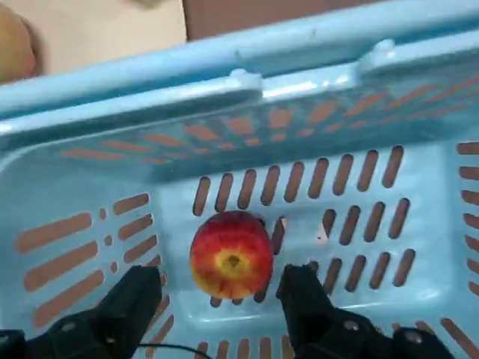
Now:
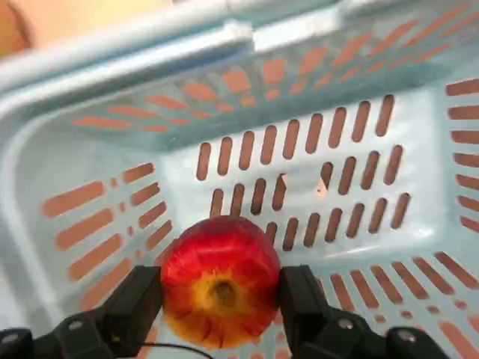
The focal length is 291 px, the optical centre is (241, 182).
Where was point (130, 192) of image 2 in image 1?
[120, 224]
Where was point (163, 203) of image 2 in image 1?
[154, 236]
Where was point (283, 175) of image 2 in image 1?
[282, 218]
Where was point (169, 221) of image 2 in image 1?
[158, 256]
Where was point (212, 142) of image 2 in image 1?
[212, 177]
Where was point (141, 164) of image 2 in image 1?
[135, 194]
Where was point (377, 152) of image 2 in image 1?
[383, 204]
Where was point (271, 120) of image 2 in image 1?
[275, 161]
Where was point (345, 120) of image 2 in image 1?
[351, 168]
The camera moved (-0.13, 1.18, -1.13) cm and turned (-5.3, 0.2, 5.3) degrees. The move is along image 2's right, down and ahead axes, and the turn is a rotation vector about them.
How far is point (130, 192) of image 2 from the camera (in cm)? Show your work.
Match in image 1: (120, 224)
Lens distortion: small
Without the rotation = (120, 224) rotated by (5.3, -0.2, -5.3) degrees = (123, 208)
Disparity in y = 208 - 192 = 16 px
Pixels from centre = 208 - 182 = 26 px
Depth = (focal length × move down - pixels from centre × move ahead) / disparity = (291 × 1.18 - 26 × (-1.13)) / 16 = (343.38 - (-29.38)) / 16 = 372.76 / 16 = 23.3 cm
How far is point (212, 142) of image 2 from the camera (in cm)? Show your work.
Match in image 1: (212, 177)
Lens distortion: small
Without the rotation = (212, 177) rotated by (5.3, -0.2, -5.3) degrees = (209, 153)
Disparity in y = 153 - 142 = 11 px
Pixels from centre = 153 - 182 = -29 px
Depth = (focal length × move down - pixels from centre × move ahead) / disparity = (291 × 1.18 - (-29) × (-1.13)) / 11 = (343.38 - 32.77) / 11 = 310.61 / 11 = 28.2 cm
